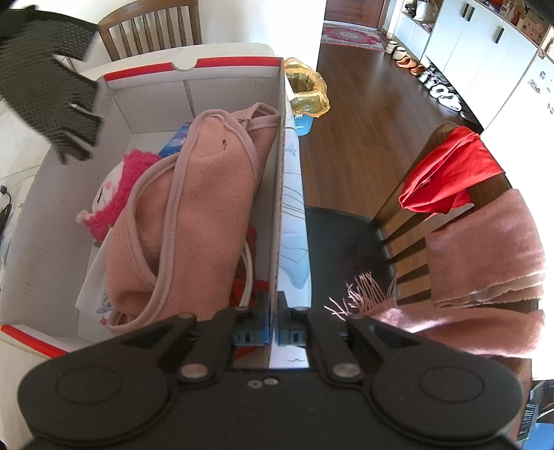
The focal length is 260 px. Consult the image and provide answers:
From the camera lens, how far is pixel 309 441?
3.9 centimetres

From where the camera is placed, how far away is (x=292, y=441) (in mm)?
40

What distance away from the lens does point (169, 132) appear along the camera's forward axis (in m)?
0.287

